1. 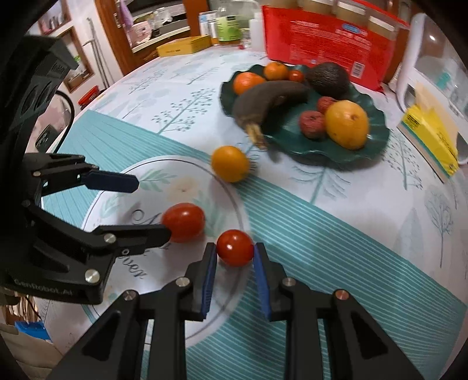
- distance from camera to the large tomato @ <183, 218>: 127 mm
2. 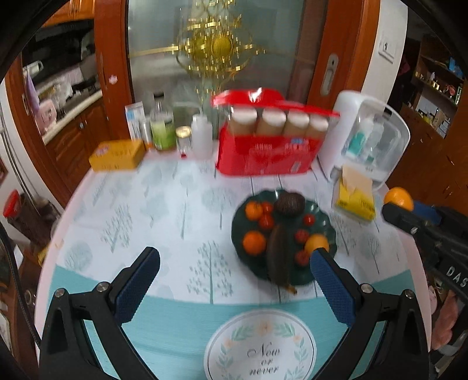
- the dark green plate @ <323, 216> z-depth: 397 mm
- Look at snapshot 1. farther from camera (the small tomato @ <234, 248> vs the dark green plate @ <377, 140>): the dark green plate
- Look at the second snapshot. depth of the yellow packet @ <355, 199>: 399 mm
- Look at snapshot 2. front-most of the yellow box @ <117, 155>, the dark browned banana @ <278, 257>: the dark browned banana
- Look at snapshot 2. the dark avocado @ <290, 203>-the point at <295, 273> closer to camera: the point at <295, 273>
